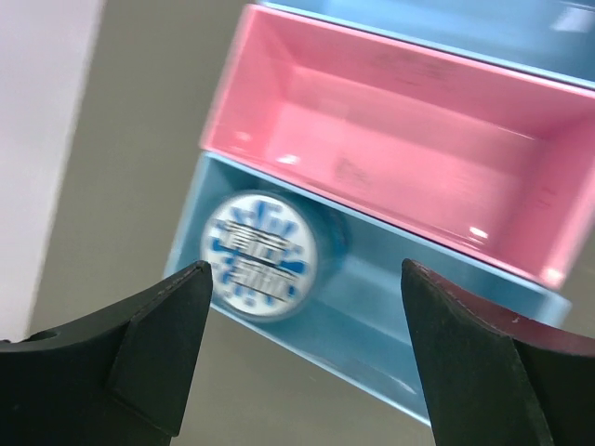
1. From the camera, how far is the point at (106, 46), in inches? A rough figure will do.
About 11 inches from the camera.
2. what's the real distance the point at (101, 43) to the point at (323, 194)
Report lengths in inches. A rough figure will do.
About 10 inches, straight-line.
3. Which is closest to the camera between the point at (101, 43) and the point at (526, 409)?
The closer one is the point at (526, 409).
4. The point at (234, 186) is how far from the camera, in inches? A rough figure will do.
Roughly 8 inches from the viewpoint.
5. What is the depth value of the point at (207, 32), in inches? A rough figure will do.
It's about 10 inches away.
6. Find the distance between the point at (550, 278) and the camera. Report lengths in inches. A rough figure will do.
Somewhere near 5 inches.
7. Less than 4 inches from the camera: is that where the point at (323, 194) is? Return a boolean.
False
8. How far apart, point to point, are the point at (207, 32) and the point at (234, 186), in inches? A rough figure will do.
roughly 5 inches
